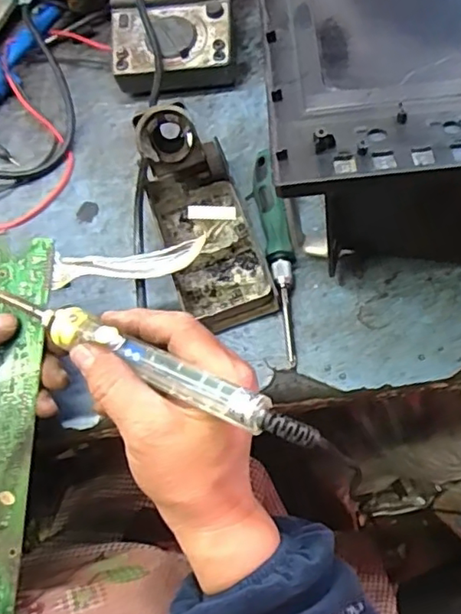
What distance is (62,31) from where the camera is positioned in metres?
0.633

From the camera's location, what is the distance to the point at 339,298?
438 mm

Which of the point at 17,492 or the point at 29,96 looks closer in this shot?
the point at 17,492

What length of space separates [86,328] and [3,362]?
7.8 centimetres

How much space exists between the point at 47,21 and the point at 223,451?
0.532 metres

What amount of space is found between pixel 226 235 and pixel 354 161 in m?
0.188

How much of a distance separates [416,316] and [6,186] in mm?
378

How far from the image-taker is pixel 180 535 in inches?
13.73

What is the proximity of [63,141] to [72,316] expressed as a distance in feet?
0.881

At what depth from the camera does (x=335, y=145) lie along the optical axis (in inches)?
11.82

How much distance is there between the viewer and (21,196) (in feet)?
1.789

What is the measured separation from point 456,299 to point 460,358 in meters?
0.048

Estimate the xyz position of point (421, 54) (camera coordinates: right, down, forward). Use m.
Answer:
(0.117, -0.154, 0.341)

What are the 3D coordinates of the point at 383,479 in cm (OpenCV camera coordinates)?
(30.7, 33.7, 113.0)

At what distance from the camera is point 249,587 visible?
32.2 cm

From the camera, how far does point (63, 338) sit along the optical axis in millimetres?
367

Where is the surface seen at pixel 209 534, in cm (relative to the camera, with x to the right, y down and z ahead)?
(-0.9, 12.9, 34.1)

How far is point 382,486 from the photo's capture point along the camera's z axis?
1128mm

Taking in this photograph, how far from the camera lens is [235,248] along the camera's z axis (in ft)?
1.503
